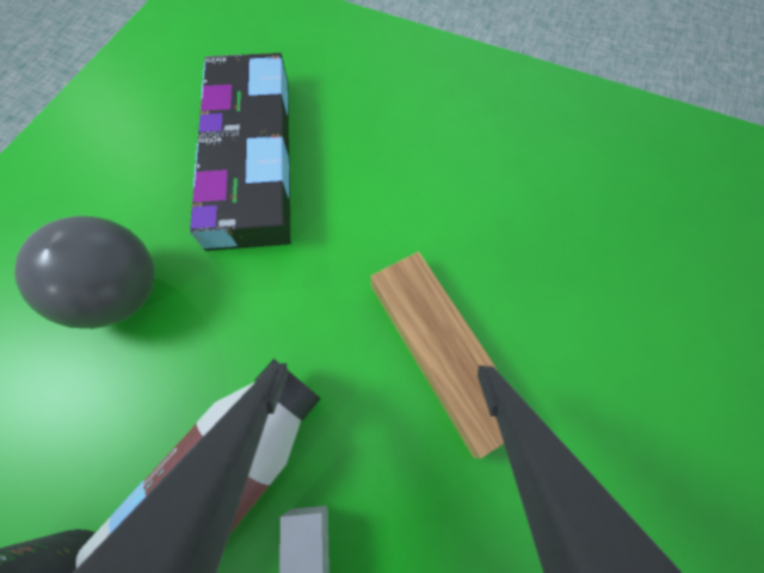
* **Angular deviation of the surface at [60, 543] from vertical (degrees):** 0
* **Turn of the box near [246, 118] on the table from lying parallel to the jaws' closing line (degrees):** 84
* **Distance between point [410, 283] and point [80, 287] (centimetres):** 15.5
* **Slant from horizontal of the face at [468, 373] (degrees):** 0
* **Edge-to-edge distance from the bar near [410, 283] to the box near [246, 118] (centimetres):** 5.5
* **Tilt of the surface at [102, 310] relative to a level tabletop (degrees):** 77
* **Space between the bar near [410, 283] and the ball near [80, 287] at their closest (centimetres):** 11.4
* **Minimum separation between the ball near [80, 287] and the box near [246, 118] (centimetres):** 2.2
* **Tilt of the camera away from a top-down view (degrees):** 22
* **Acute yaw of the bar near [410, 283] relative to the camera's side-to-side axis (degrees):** 60
